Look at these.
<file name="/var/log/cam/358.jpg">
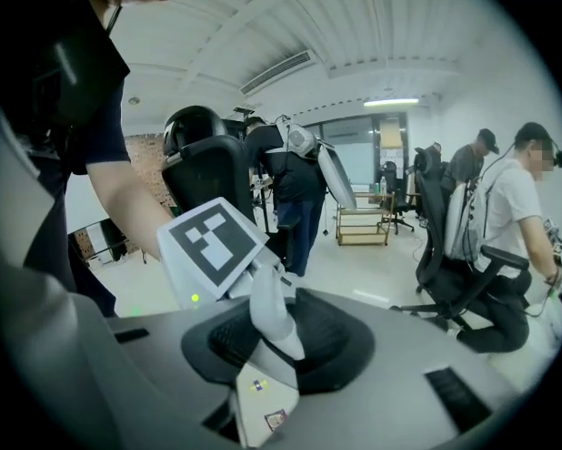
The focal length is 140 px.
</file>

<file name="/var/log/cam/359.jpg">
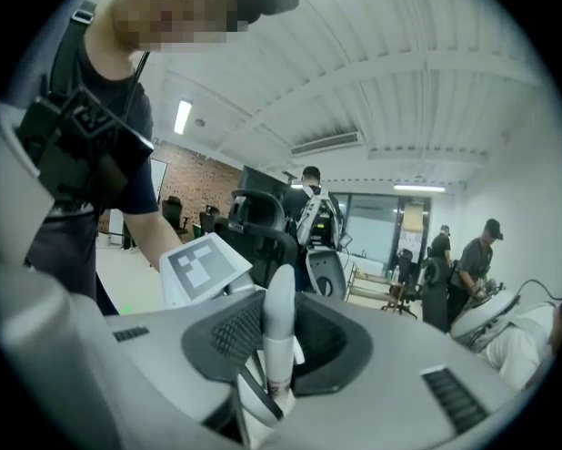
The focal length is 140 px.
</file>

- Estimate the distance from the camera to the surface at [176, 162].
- 2.68 m
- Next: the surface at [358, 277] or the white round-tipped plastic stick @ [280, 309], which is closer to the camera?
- the white round-tipped plastic stick @ [280, 309]
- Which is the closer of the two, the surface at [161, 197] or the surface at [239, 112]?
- the surface at [239, 112]
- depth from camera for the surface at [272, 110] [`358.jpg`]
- 2.99 m
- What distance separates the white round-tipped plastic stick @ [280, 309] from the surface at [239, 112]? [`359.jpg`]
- 2.89 m
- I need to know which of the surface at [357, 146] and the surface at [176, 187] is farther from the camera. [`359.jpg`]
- the surface at [176, 187]
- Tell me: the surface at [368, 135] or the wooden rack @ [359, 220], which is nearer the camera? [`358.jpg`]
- the wooden rack @ [359, 220]
